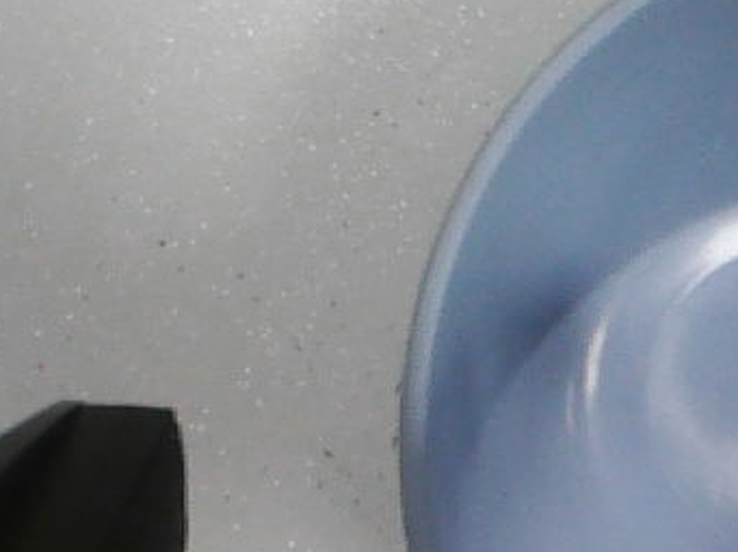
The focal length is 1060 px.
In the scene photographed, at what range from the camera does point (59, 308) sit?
19.2 cm

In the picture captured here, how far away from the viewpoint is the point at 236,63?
7.57 inches

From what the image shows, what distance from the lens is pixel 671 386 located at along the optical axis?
0.586 feet

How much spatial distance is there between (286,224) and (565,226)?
52mm

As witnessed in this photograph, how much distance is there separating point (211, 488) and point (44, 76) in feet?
0.25

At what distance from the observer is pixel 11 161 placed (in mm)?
194

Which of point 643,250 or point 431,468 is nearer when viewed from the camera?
point 431,468

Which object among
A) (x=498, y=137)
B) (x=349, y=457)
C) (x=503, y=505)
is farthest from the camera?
(x=349, y=457)

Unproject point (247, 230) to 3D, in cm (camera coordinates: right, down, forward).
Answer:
(-2.1, -0.8, 19.0)

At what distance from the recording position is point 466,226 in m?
0.13

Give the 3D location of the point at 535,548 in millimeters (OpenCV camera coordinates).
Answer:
(26, 42, 163)

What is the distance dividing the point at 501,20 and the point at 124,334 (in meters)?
0.09

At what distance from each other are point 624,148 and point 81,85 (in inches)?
3.80

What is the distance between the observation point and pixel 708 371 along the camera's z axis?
0.18 meters

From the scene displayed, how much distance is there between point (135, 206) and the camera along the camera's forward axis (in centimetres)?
19.2

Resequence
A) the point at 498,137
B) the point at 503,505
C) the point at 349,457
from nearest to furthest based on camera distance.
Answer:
1. the point at 498,137
2. the point at 503,505
3. the point at 349,457

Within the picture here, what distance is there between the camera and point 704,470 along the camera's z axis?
178 millimetres

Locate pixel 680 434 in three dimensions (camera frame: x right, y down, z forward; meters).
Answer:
(0.053, 0.027, 0.179)

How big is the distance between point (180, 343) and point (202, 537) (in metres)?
0.03

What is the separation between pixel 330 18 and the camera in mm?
192

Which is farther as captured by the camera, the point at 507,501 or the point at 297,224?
the point at 297,224

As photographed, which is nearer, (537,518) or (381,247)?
(537,518)

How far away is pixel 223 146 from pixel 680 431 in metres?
0.09
